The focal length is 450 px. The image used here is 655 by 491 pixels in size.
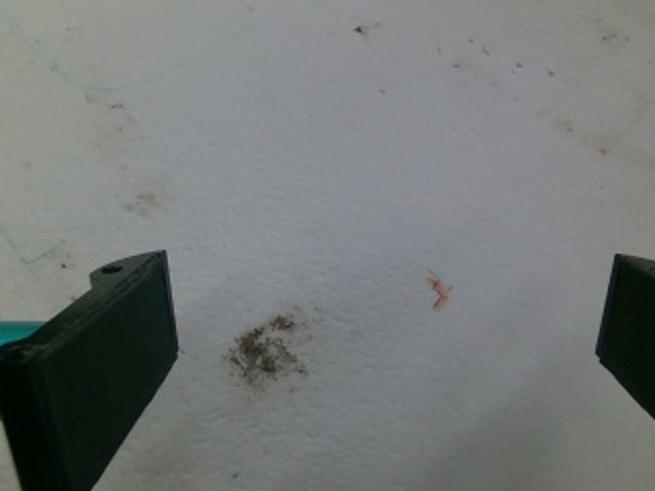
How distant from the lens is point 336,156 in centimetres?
17.0

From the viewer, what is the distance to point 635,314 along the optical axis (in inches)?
3.32

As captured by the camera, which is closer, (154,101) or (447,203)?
(447,203)

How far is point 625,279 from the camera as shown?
0.086 m

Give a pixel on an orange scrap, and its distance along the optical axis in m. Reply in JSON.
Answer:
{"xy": [439, 293], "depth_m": 0.139}

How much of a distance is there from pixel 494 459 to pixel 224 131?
0.484 feet

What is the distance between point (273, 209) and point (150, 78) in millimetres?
93

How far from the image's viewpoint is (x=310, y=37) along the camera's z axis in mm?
209

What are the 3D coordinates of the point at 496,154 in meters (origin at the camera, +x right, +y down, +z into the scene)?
(0.064, -0.035, 0.167)

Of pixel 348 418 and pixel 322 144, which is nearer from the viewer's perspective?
pixel 348 418

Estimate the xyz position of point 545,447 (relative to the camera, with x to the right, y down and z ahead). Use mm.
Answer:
(58, 53, 115)

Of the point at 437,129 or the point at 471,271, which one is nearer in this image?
the point at 471,271

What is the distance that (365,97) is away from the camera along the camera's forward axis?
0.186 metres

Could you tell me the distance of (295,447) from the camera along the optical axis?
11.8 cm

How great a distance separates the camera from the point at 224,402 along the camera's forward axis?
12.5cm

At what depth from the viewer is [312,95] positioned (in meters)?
0.188

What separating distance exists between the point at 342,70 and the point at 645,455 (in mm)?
174

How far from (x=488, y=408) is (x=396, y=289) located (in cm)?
4.3
